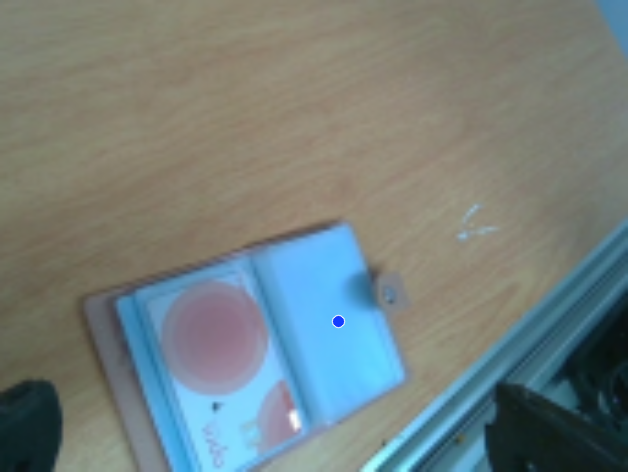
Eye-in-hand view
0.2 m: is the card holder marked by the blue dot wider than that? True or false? false
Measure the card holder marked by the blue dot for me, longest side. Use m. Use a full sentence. Physically, the card holder marked by the blue dot is about 0.145 m in length.
